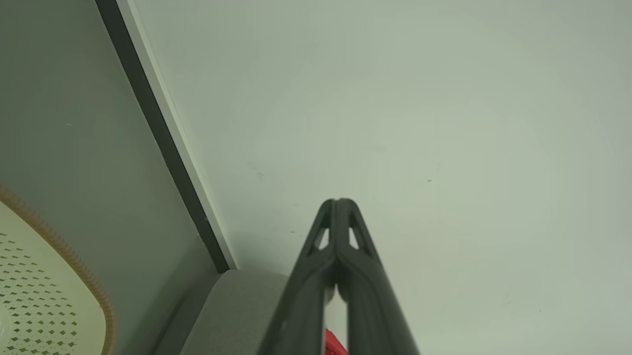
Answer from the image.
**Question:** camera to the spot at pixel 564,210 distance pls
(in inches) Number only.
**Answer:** 26.3

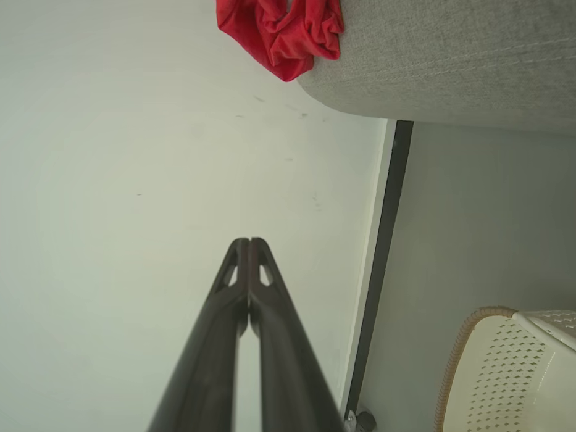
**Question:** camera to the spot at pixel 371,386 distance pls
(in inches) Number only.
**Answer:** 34.5

